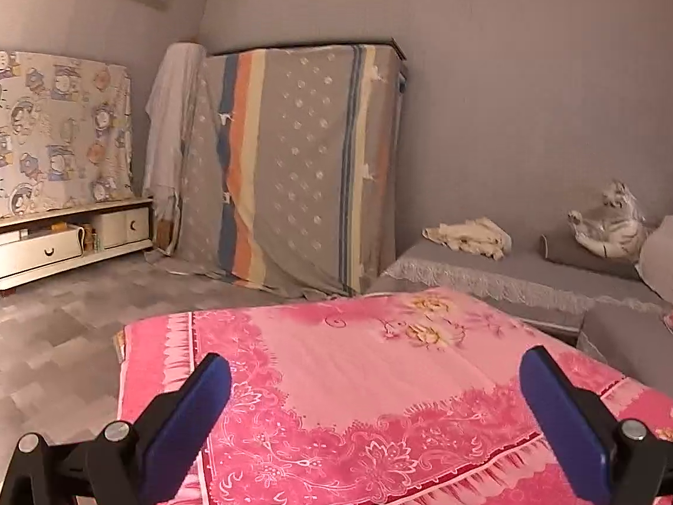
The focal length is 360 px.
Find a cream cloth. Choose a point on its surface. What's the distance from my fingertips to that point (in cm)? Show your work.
Where the fingertips would meet: pixel (375, 347), depth: about 13.1 cm
Cream cloth: pixel (469, 236), depth: about 205.2 cm
Ahead = object depth - fingertip depth = 205.2 - 13.1 = 192.1 cm
Right of the fingertips: about 53.8 cm
Down from the fingertips: about -12.6 cm
Total distance = sqrt(ahead^2 + right^2 + down^2) = sqrt(192.1^2 + 53.8^2 + (-12.6)^2) = 199.9 cm
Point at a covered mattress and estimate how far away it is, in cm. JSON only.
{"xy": [293, 158], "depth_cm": 222.2}
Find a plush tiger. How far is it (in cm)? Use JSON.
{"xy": [609, 222], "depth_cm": 202.2}
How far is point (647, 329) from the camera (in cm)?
111.4
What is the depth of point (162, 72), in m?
2.428
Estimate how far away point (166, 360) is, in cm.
46.4
